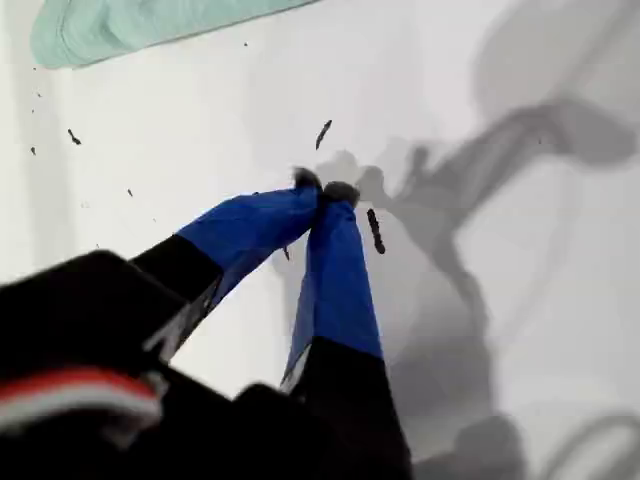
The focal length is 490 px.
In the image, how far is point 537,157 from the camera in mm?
130

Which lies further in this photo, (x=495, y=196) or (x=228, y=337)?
(x=228, y=337)

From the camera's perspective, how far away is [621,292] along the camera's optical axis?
0.13 metres

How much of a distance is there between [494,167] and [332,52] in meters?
0.06

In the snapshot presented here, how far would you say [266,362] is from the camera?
18.8 centimetres

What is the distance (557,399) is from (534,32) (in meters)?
0.10

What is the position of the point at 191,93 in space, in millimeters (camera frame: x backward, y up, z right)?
(-180, 54, -46)

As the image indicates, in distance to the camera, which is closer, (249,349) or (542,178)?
(542,178)

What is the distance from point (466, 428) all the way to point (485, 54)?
11.1 centimetres

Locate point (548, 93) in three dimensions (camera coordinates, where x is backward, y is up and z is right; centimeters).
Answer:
(-12.5, 3.7, 5.9)

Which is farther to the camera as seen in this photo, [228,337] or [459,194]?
[228,337]

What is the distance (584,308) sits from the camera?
0.432 ft

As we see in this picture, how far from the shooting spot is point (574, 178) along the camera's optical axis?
0.13 meters

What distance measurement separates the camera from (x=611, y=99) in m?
0.12

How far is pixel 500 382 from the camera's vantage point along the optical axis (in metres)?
0.15

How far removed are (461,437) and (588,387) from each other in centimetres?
4.2

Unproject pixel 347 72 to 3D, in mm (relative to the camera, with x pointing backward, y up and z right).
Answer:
(-150, 51, 9)

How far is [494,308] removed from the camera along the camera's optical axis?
143mm

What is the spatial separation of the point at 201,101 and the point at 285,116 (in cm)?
3.6

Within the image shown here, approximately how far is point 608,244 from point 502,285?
28mm

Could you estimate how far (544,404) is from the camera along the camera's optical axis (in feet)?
0.47
